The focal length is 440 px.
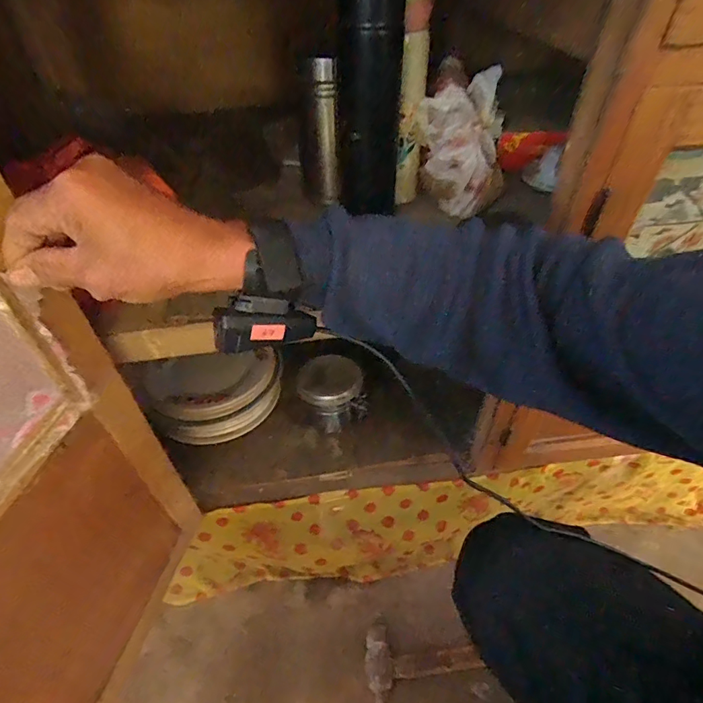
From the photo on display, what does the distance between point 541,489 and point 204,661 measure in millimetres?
585

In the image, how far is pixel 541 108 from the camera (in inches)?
23.35

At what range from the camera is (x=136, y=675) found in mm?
663

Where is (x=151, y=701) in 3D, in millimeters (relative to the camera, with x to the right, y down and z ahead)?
(-290, 508, 648)

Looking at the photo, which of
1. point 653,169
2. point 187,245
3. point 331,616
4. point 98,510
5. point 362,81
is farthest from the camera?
point 331,616

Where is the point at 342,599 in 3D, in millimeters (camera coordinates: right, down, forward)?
(-15, 413, 741)

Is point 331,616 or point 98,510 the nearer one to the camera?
point 98,510

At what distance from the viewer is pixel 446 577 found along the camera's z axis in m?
0.769

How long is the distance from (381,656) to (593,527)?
46.0 centimetres

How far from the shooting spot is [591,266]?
282mm

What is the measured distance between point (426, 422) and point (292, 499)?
22.4cm

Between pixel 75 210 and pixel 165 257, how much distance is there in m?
0.049

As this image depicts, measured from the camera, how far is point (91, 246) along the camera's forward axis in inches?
9.83

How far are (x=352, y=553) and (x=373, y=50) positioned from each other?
63.0 cm

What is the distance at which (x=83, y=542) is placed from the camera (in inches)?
15.57

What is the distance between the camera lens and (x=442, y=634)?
2.378 ft

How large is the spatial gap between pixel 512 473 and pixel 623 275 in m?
0.461

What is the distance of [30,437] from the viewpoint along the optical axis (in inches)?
12.63

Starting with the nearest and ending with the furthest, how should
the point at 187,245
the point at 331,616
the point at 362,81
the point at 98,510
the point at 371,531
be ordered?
the point at 187,245 → the point at 98,510 → the point at 362,81 → the point at 371,531 → the point at 331,616

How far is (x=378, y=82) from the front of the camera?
44.9cm

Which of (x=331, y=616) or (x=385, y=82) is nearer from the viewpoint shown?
(x=385, y=82)

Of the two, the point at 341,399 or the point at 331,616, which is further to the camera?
the point at 331,616

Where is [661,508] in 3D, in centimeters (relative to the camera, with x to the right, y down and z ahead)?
(58.8, 29.9, 84.3)
